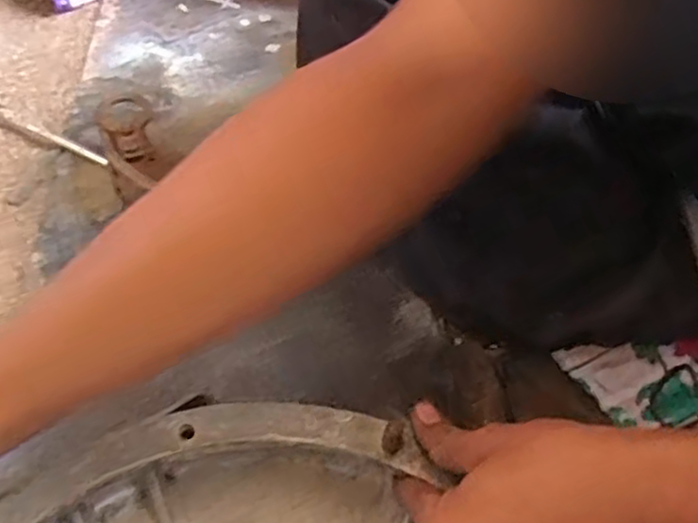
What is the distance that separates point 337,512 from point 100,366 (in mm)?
171

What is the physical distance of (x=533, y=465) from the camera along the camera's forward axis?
0.293 m

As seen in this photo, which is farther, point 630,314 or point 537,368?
point 537,368

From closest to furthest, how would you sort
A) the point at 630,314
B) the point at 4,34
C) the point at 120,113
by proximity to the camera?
the point at 630,314
the point at 120,113
the point at 4,34

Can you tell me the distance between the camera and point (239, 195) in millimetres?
309

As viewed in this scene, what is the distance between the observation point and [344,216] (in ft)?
1.055

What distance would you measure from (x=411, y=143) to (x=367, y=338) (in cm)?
20.3

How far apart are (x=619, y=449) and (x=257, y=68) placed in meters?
0.490

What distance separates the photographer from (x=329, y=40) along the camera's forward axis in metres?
0.466

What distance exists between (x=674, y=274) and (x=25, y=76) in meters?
0.547

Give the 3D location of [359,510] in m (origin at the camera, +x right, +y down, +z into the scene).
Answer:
(0.006, 0.141, 0.409)

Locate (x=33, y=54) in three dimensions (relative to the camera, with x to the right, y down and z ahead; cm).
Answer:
(-28.9, -19.0, 65.1)

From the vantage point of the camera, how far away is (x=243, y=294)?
1.050ft

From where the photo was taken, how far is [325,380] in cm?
47.1

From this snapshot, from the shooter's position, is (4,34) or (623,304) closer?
(623,304)

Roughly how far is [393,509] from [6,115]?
44.1cm

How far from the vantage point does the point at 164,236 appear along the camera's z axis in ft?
1.008

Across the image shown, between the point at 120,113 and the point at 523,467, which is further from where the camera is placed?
the point at 120,113

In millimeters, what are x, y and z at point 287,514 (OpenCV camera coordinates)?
(-35, 142, 403)

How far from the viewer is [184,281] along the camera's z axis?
0.310m

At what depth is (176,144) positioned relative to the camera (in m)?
0.577

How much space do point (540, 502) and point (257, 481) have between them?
0.601ft

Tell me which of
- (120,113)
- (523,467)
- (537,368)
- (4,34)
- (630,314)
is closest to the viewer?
(523,467)
